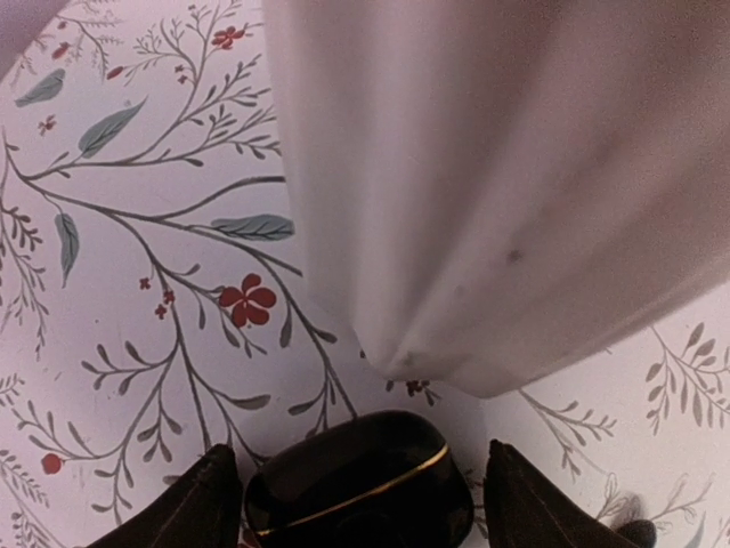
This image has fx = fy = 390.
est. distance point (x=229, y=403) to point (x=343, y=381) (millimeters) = 33
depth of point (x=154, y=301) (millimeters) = 107
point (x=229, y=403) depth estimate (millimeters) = 101
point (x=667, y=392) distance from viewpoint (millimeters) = 103
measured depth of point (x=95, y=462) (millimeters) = 94
